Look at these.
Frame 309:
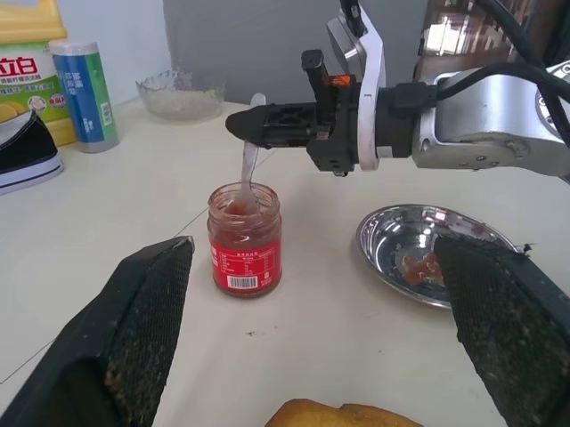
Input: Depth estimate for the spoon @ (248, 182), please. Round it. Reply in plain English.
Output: The spoon @ (248, 182) sits about 27 cm away.
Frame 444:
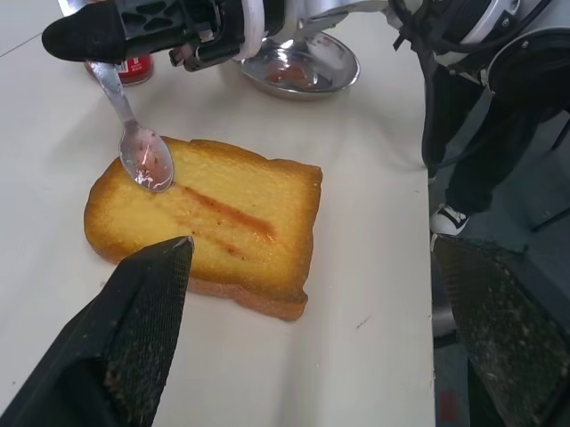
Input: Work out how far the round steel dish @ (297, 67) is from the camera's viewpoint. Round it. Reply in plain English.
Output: I'd say 37 cm.
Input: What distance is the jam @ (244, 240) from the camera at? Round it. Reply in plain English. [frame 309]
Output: Depth: 25 cm.
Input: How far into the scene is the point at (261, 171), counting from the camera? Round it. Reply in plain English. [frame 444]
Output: Roughly 24 cm.
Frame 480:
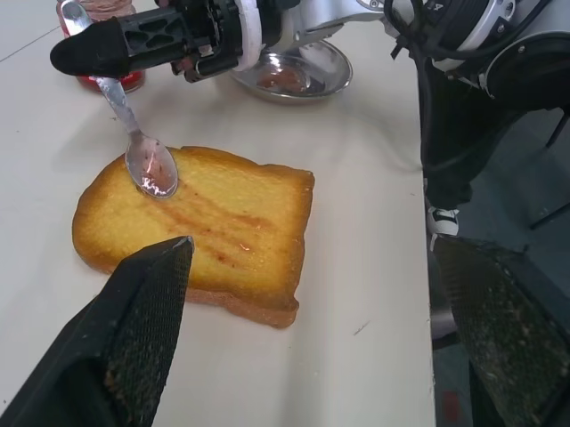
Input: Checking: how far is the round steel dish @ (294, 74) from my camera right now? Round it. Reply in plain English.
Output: Depth: 37 cm.
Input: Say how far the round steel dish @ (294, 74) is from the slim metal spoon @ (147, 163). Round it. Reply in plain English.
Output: Around 21 cm.
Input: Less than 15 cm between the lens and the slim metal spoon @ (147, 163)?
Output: no
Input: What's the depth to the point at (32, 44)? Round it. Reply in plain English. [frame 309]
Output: Estimated at 45 cm.
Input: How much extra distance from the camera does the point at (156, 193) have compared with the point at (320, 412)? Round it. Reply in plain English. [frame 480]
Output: Close to 4 cm.
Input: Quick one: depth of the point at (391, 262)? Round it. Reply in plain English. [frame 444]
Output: I'd say 24 cm.
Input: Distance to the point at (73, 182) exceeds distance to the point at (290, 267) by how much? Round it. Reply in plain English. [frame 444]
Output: 4 cm, approximately.
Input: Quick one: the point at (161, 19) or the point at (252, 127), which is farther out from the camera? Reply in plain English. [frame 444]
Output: the point at (252, 127)
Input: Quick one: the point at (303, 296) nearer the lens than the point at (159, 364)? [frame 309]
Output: no
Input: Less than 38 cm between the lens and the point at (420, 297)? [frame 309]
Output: yes
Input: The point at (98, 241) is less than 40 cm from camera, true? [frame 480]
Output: yes
